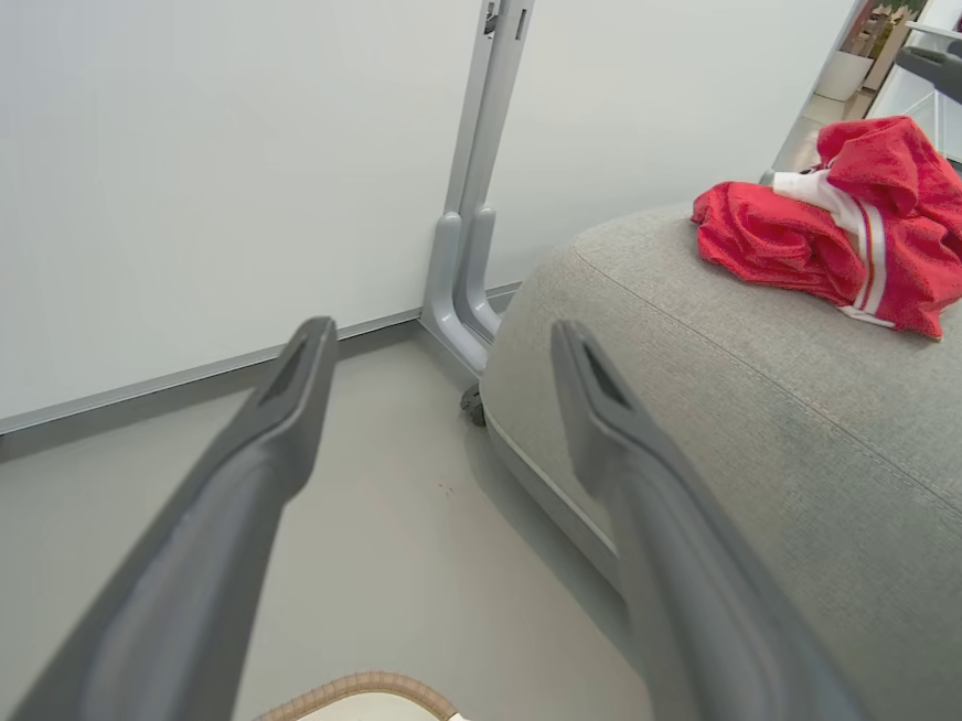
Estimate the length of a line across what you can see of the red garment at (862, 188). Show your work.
True size: about 14.2 cm
Endpoints: (825, 299), (886, 118)
Size in the image = sqrt((886 - 825)^2 + (299 - 118)^2) = 191 px
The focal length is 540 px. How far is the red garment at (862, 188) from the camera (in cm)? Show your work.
Depth = focal length * true size / size in the image = 540 * 14.2 / 191 = 40.1 cm
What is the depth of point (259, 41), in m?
0.50
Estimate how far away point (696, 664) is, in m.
0.06
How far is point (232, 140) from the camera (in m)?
0.54
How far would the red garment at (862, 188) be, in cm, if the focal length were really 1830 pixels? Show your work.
Depth = focal length * true size / size in the image = 1830 * 14.2 / 191 = 136.1 cm
